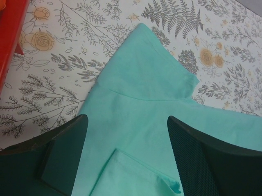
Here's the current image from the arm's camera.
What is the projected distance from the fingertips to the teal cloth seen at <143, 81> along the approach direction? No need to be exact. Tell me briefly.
Close to 0.12 m.
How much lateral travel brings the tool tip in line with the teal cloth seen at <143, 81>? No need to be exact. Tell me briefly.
Looks like 0.03 m to the right.
